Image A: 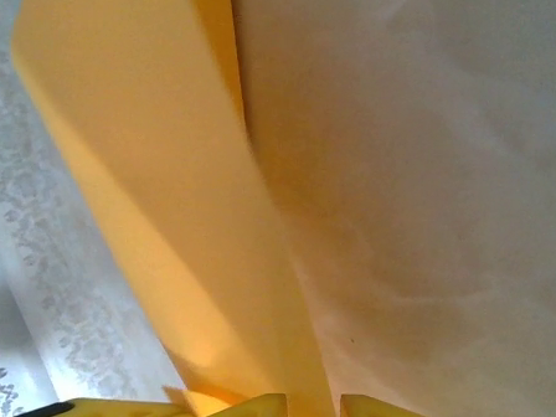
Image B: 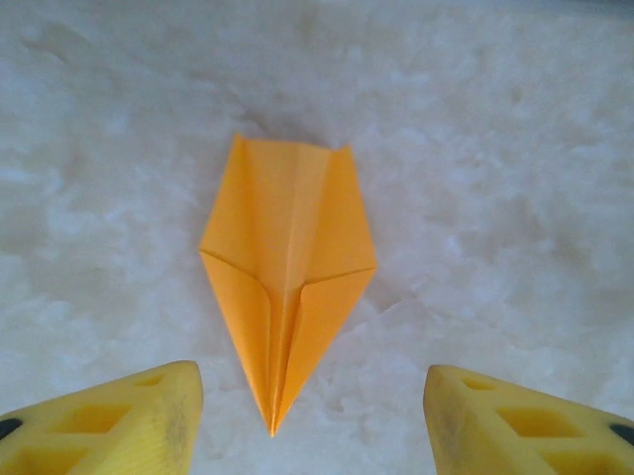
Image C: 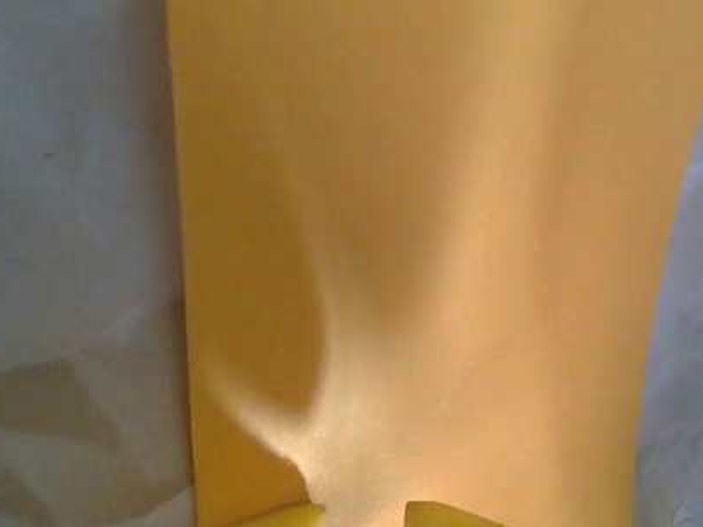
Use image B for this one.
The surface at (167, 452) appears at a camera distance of 7.4 cm.
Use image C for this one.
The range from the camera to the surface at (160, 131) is 6.3 cm.
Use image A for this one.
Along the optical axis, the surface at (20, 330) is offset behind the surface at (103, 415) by 47.2 cm.
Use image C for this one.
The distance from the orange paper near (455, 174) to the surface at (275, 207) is 2.7 cm.
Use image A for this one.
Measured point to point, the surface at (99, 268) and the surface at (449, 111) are 20.8 cm apart.
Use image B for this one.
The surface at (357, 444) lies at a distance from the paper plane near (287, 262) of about 14.0 cm.
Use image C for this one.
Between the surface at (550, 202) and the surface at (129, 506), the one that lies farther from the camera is the surface at (550, 202).
